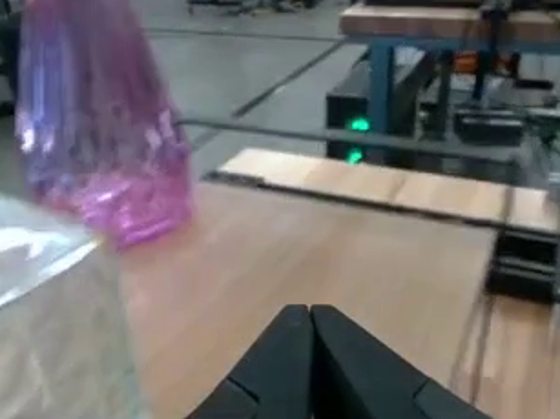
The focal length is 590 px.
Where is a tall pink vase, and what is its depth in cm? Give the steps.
Location: (101, 141)
Endpoints: (19, 91), (148, 46)
Span in pixels = sqrt((148 - 19)^2 + (91 - 46)^2) = 137 px
True span ≈ 5.1 cm
Distance from the camera = focal length * true span / span in pixels = 590 * 5.1 / 137 = 22.0 cm
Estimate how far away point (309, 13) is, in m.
5.45
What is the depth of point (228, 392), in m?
0.07
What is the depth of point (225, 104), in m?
3.44
